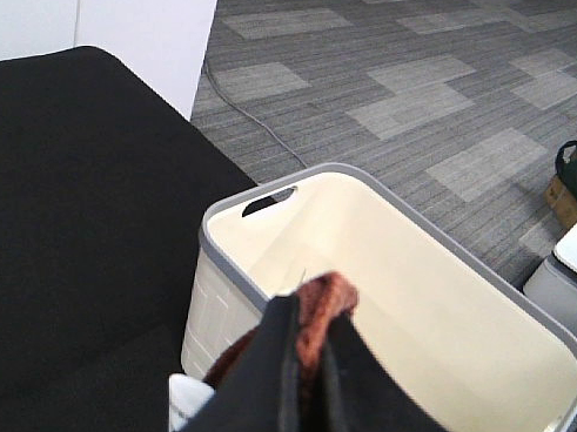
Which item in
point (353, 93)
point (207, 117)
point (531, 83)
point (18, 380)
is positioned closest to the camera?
point (18, 380)

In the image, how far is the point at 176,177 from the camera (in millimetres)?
932

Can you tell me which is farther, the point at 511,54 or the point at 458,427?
the point at 511,54

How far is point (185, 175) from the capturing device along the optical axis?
941mm

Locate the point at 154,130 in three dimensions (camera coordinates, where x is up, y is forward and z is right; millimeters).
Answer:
(149, 1014, -234)

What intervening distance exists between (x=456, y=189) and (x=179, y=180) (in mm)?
1988

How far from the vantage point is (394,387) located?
84 mm

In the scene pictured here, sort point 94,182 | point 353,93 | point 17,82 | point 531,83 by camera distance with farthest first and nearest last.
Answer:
1. point 531,83
2. point 353,93
3. point 17,82
4. point 94,182

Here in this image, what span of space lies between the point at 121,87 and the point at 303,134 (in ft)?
5.311

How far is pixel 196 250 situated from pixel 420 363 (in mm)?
334

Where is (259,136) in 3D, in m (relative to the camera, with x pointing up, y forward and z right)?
(0.350, 2.538, -0.129)

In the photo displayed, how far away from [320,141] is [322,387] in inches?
102.27

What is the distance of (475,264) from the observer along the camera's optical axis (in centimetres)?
66.2

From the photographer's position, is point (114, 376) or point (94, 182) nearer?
point (114, 376)

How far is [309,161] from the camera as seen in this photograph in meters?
2.505

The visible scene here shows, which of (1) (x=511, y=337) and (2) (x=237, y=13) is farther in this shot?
(2) (x=237, y=13)

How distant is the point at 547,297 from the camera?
2.098m

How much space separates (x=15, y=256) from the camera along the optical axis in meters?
0.729

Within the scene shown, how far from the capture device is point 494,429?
682 millimetres

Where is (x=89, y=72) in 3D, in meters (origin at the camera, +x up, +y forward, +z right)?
(0.273, 1.099, -0.376)

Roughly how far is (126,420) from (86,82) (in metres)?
0.676

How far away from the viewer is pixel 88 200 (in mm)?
838

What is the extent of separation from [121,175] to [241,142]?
159.6 centimetres
